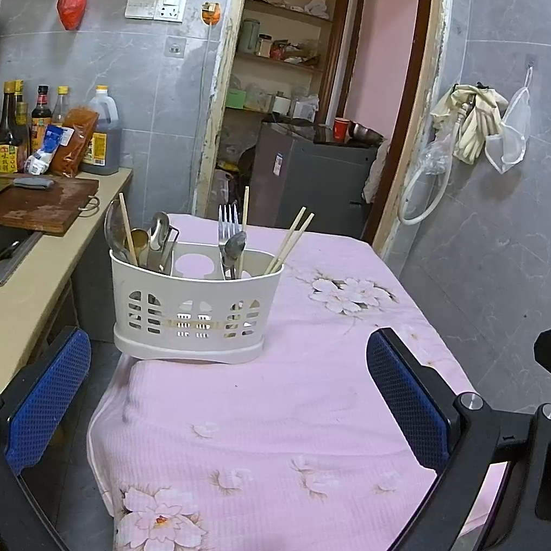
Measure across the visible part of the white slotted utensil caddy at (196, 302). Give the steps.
True size ≈ 17.5 cm
Edges: (114, 298), (271, 306)
Apparent size = √((271 − 114)² + (306 − 298)²) = 157 px
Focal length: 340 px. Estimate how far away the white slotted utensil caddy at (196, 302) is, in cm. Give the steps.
Distance from the camera = focal length × true size ÷ apparent size = 340 × 17.5 ÷ 157 = 37.9 cm
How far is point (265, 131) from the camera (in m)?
1.708
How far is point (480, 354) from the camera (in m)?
0.751
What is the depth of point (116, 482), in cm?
21.8
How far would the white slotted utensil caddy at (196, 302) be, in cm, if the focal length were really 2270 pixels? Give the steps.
Distance from the camera = focal length × true size ÷ apparent size = 2270 × 17.5 ÷ 157 = 253.0 cm
